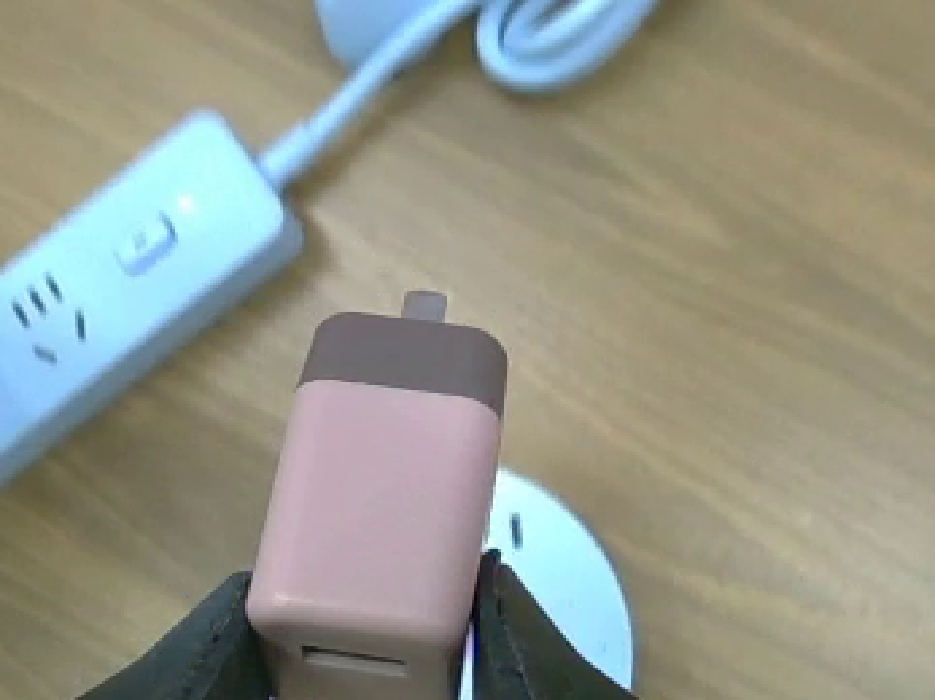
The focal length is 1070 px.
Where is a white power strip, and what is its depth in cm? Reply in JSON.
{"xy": [192, 224], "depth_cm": 29.9}
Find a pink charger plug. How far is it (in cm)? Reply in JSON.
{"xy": [383, 488], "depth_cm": 12.7}
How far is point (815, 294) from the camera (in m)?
0.292
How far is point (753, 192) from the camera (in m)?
0.296
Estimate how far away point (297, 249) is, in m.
0.313
